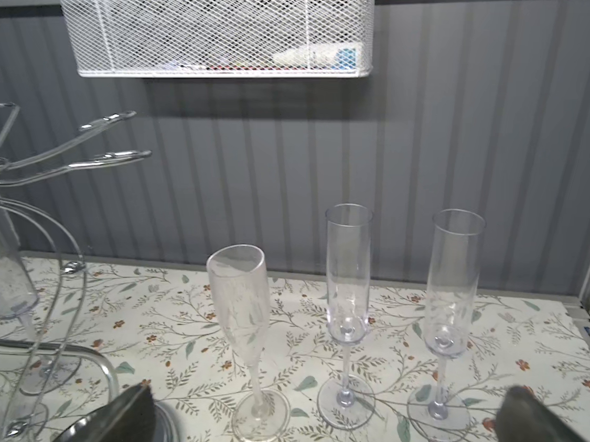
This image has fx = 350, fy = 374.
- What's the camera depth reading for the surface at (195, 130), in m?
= 0.634
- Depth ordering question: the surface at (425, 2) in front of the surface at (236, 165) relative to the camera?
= yep
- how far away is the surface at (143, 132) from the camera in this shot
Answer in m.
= 0.663
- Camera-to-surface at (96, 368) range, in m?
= 0.536
